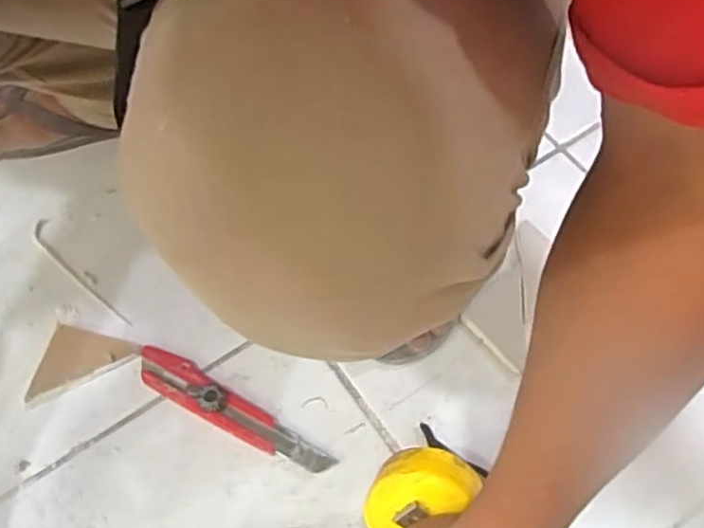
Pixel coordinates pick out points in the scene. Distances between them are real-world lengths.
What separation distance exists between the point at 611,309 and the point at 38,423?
0.432m

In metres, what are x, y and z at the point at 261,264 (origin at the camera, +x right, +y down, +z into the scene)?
(-0.029, 0.001, 0.207)

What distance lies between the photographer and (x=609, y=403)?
0.940 feet

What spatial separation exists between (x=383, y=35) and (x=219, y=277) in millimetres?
89

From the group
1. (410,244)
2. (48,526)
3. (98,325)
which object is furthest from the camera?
(98,325)

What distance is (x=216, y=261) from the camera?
0.688ft

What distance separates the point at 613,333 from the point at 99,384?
1.304 feet

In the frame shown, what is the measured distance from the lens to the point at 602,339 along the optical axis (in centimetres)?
27.9

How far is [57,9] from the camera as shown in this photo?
1.354ft

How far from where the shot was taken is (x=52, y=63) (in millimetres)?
493

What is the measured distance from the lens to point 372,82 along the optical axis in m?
0.193

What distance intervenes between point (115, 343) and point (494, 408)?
1.005 feet

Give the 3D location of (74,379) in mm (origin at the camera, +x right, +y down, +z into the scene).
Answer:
(-223, 93, 518)

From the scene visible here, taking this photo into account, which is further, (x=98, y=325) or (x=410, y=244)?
(x=98, y=325)

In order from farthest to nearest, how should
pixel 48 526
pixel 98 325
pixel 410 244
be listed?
pixel 98 325
pixel 48 526
pixel 410 244

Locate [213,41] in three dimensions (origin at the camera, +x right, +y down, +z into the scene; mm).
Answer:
(-41, -65, 198)

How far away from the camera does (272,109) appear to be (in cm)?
18.9

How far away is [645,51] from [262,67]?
4.41 inches

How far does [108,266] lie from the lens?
577 millimetres

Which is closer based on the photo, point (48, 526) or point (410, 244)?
point (410, 244)

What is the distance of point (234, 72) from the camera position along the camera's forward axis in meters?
0.192

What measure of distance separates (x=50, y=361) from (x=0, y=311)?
0.071 meters
